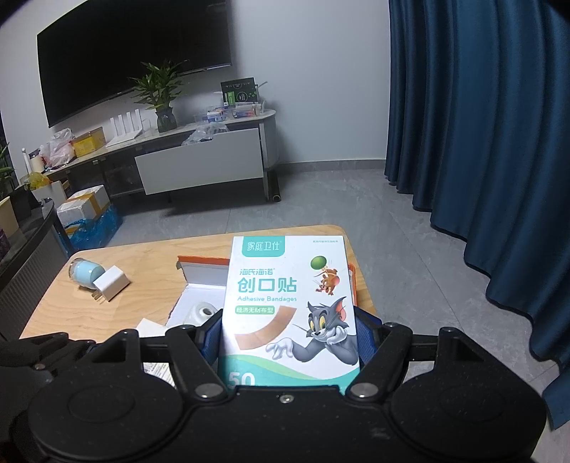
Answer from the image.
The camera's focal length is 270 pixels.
<question>Depth reading at the spot at pixel (322, 256)? [millimeters] Roughly is fine.</question>
<answer>About 139 mm.</answer>
<question>What's the depth to the teal cardboard bandage box at (290, 306)? [millimeters] Roughly is fine.</question>
<answer>About 123 mm.</answer>
<question>camera distance: the spot at pixel (166, 208) less than the spot at pixel (470, 162)? Return a boolean.</question>
<answer>False</answer>
<question>how much further back is the spot at pixel (128, 138) compared to the spot at pixel (480, 304)
[millimeters] Roughly is fine.</question>
<answer>About 492 mm.</answer>
<question>What's the straight distance from the teal cardboard bandage box at (290, 306) over to the spot at pixel (166, 208)? [millimeters] Roughly is fine.</question>
<answer>About 1494 mm.</answer>
<question>need distance the spot at pixel (470, 162) to the spot at pixel (480, 304)
[millimeters] Roughly is fine.</question>
<answer>About 555 mm.</answer>
<question>Find out if the spot at pixel (231, 186) is farther than 3000 mm from the camera
Return a boolean.</question>
<answer>False</answer>
